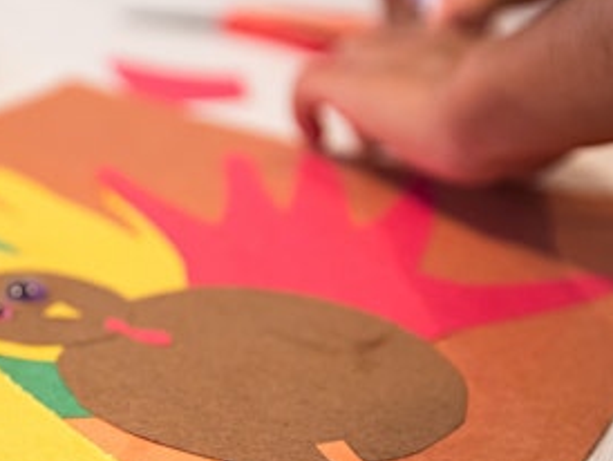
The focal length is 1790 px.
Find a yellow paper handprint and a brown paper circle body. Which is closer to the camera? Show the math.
Yellow paper handprint: at (27, 233), depth ≈ 55.0 cm
Brown paper circle body: at (269, 379), depth ≈ 46.6 cm
Depths: 46.6 < 55.0
Answer: brown paper circle body
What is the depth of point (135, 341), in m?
0.481
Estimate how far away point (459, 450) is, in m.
0.446
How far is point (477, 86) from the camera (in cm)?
55.1
